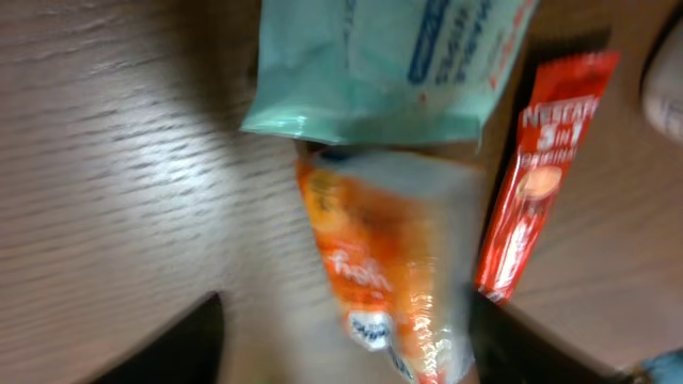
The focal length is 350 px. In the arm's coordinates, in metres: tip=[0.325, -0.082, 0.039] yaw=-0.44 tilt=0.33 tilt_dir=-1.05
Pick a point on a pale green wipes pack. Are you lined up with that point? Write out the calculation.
Pale green wipes pack: pixel (385, 69)
Going straight down, the gripper lands at: (303, 208)
Error right in the picture ≈ 0.019 m
Error up in the picture ≈ 0.058 m
Picture right, in the arm's axes = (cos(yaw), sin(yaw)) = (cos(-0.44), sin(-0.44)) = (0.905, -0.426)
Picture up, in the arm's axes = (-sin(yaw), cos(yaw)) = (0.426, 0.905)
Move = error right × picture right + error up × picture up = 0.019 × (0.905, -0.426) + 0.058 × (0.426, 0.905) = (0.042, 0.044) m
Target = tip + move = (0.325, -0.082) + (0.042, 0.044) = (0.367, -0.038) m
Distance to move = √(0.042² + 0.044²) = 0.061 m
Lined up (within 0.02 m)? 0.061 ≥ 0.02, so no
